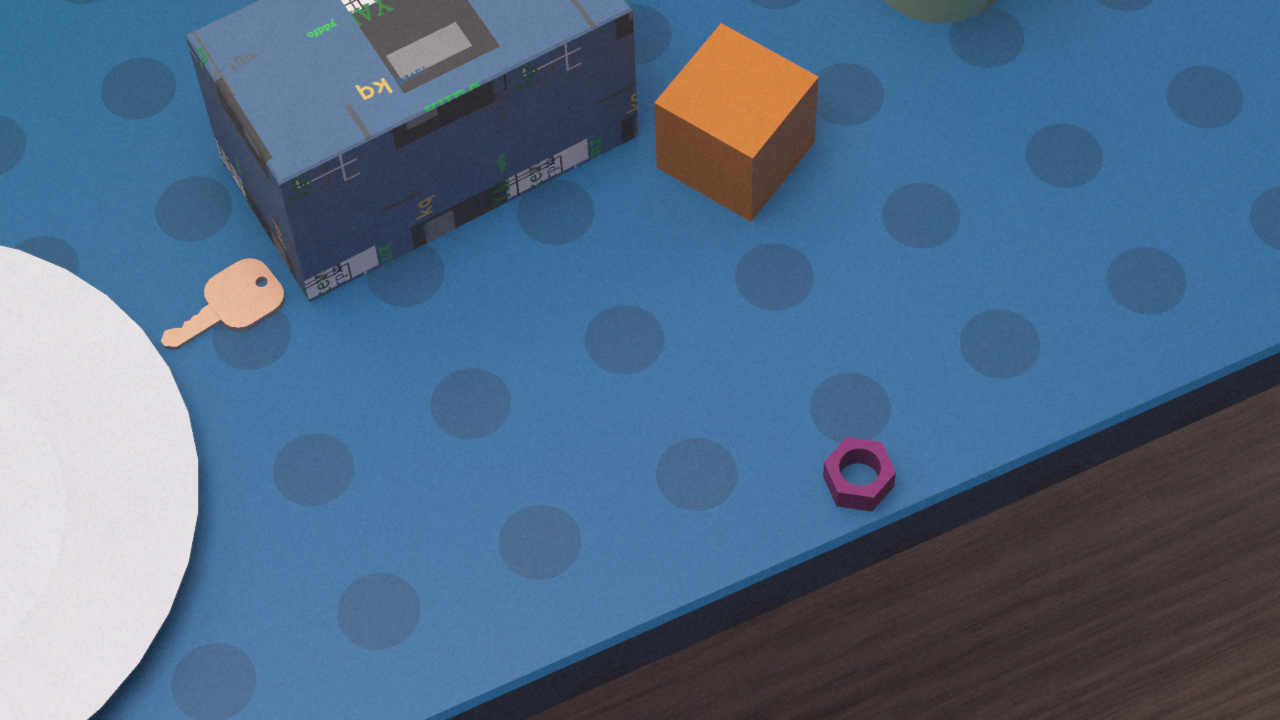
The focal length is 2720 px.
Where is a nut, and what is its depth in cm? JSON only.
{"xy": [859, 455], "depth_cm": 84.1}
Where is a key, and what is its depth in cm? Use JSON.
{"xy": [232, 303], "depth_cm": 87.6}
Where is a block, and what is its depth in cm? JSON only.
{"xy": [736, 122], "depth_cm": 86.4}
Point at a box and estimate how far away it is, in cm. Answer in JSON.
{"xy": [406, 115], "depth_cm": 82.7}
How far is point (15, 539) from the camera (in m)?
0.835
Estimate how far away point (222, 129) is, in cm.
86.9
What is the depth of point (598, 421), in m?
0.855
